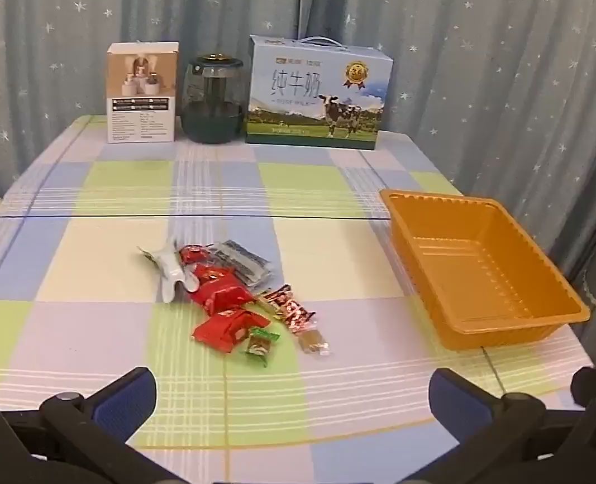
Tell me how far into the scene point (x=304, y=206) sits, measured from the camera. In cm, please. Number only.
64.6
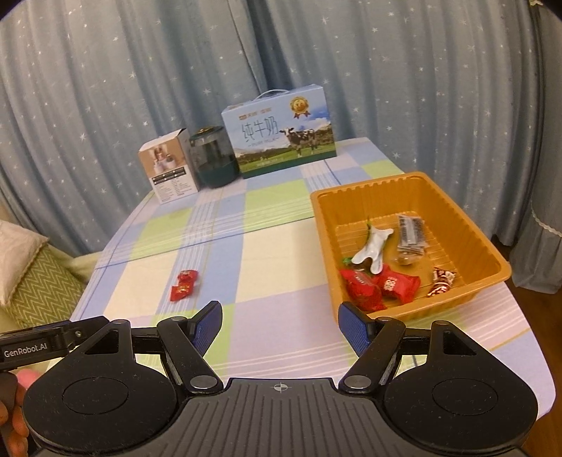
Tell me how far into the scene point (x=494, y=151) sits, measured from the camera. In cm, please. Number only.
80.2
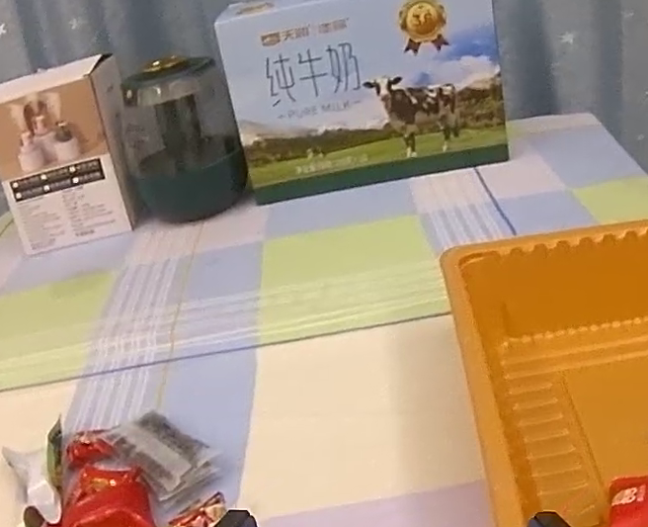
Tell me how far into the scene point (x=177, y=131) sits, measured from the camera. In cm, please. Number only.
76.6
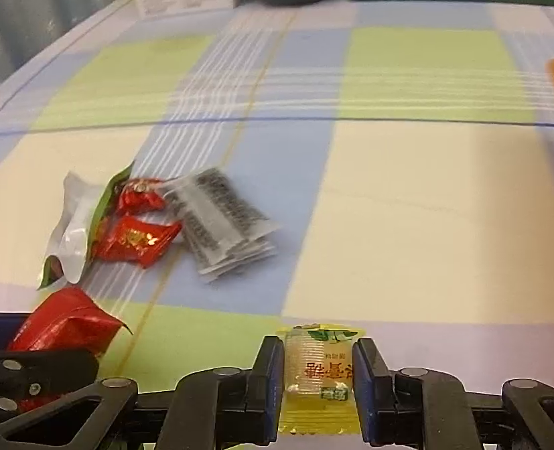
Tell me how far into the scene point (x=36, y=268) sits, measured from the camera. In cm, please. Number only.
30.0
